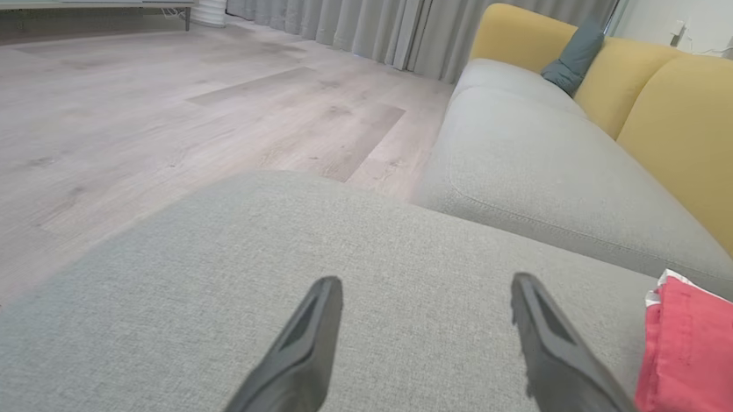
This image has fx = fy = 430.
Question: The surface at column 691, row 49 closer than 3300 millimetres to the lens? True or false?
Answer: True

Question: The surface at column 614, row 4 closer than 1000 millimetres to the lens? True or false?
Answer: False

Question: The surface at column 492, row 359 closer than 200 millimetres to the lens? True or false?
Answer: False

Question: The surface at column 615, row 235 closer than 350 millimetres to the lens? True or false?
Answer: False

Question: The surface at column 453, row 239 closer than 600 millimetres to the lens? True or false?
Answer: True

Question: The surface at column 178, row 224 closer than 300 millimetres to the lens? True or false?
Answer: False

